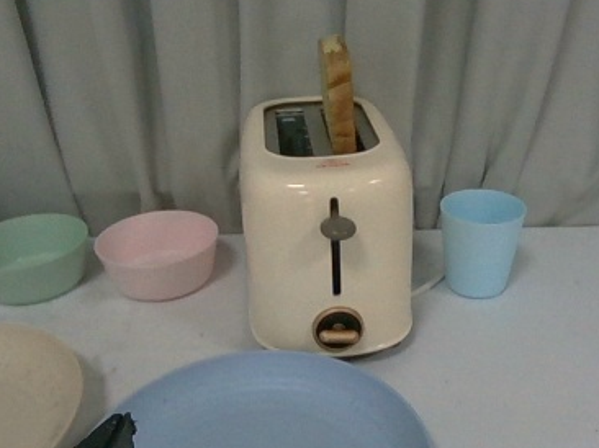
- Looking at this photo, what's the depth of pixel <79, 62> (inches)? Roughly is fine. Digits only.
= 26
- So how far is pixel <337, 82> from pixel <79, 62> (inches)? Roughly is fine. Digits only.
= 11
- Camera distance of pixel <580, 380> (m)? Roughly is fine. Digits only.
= 0.50
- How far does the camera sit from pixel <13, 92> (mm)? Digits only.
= 652
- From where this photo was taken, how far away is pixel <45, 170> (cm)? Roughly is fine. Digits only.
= 69
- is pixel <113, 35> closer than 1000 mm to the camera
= yes
